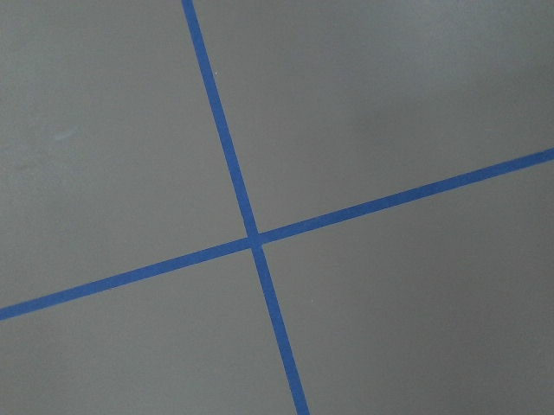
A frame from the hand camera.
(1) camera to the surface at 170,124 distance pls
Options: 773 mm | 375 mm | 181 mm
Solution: 375 mm
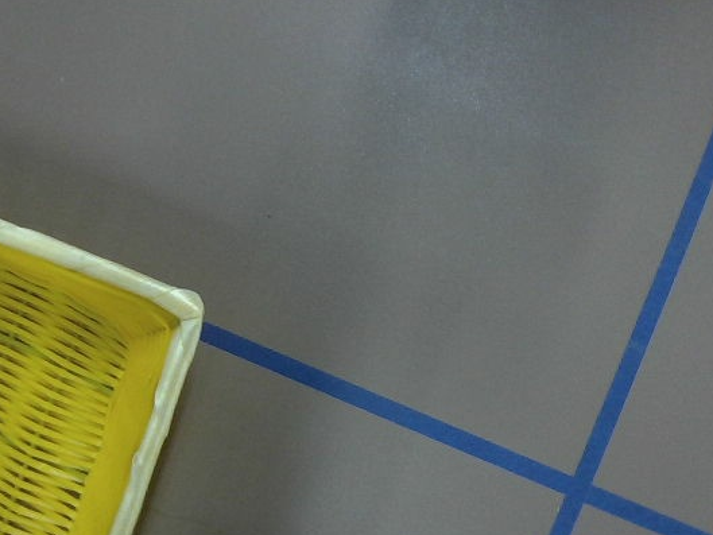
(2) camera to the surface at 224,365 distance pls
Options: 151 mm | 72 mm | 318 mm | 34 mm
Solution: 318 mm
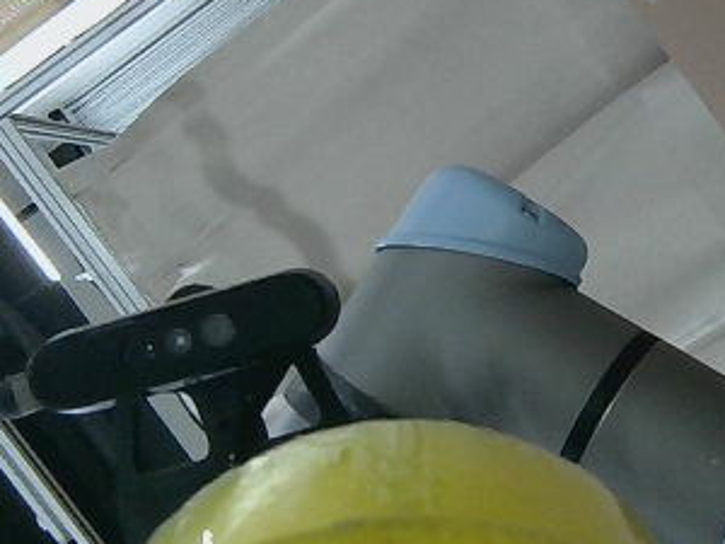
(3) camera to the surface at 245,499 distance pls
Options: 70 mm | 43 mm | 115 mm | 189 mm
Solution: 189 mm
